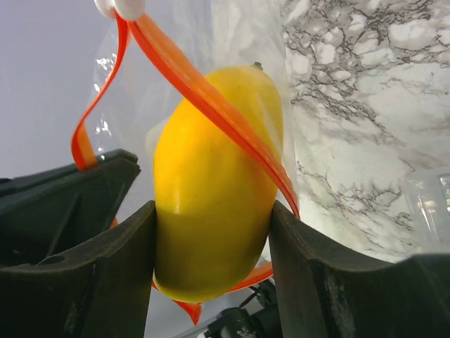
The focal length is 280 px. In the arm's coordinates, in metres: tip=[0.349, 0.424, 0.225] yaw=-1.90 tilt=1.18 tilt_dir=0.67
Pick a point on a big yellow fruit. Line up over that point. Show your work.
Big yellow fruit: at (214, 195)
Spot straight below the gripper: (435, 154)
Gap right in the picture ≈ 0.029 m (measured parallel to the ground, though from here the point appears left of the landing spot)
Gap up in the picture ≈ 0.021 m (measured parallel to the ground, though from here the point appears below the landing spot)
Picture right, in the arm's axes = (cos(yaw), sin(yaw)) = (cos(-1.90), sin(-1.90)) = (-0.323, -0.946)
Picture up, in the arm's axes = (-sin(yaw), cos(yaw)) = (0.946, -0.323)
Move = gap right × picture right + gap up × picture up = 0.029 × (-0.323, -0.946) + 0.021 × (0.946, -0.323) = (0.010, -0.034) m
Goal = tip + move = (0.349, 0.424) + (0.010, -0.034) = (0.359, 0.390) m
Distance to move = √(0.010² + (-0.034)²) = 0.035 m
Already lined up (within 0.02 m)? 0.035 ≥ 0.02, so no
